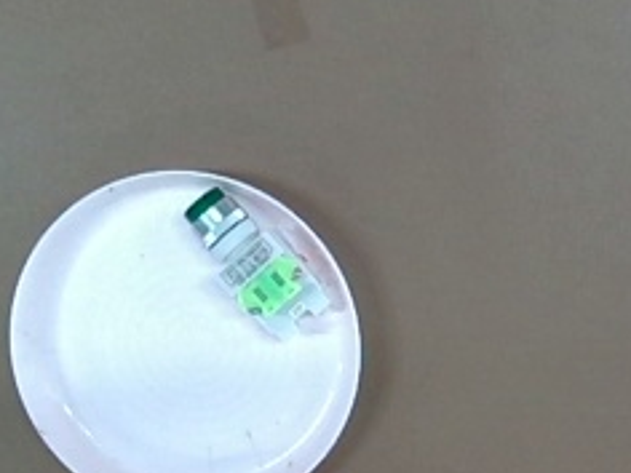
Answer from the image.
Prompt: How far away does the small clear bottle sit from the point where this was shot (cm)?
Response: about 51.9 cm

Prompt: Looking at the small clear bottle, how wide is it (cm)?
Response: about 3.8 cm

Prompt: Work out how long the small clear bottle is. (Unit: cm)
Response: about 7.9 cm

